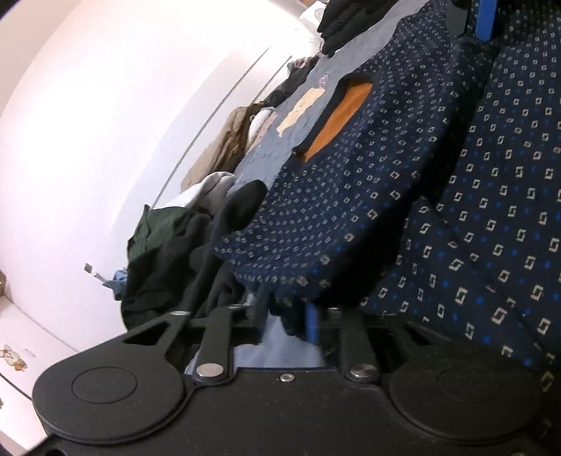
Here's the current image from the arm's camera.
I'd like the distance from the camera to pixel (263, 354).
7.1 inches
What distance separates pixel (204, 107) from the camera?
57.4 inches
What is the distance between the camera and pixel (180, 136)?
57.0 inches
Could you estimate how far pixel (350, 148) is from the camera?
8.4 inches
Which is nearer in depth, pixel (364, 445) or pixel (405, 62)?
pixel (364, 445)
